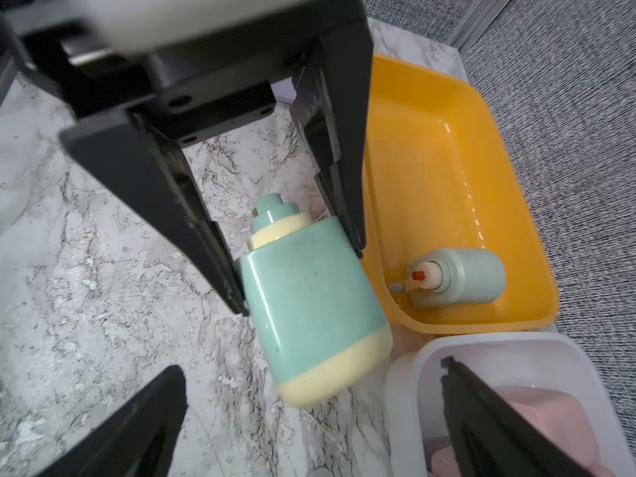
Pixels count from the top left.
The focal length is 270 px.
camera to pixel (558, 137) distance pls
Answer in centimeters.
~46.9 cm
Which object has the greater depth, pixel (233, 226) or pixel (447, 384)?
pixel (233, 226)
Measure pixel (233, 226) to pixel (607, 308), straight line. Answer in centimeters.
~53.2 cm
